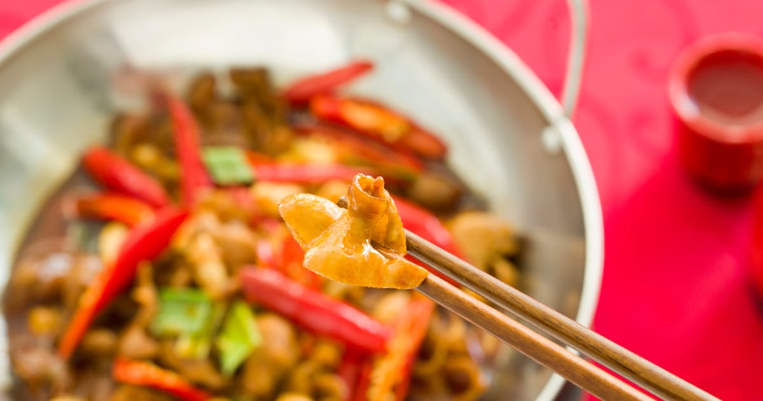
Relative to the camera, the green onion piece at x=237, y=337 sits at a depth of 0.413 metres.
The z-distance from the camera to the bright red pepper strip at x=121, y=274 is 0.420 metres.
From the viewpoint of this photo, the piece of food held by chopsticks at x=353, y=237 is 0.284 metres away.
The range from the camera to the spot at x=78, y=242 is 0.452 metres.
From the lens, the red chili pepper at x=313, y=309 is about 0.417 metres away.
The distance between the lens and the spot at x=666, y=163 is 0.468 metres.
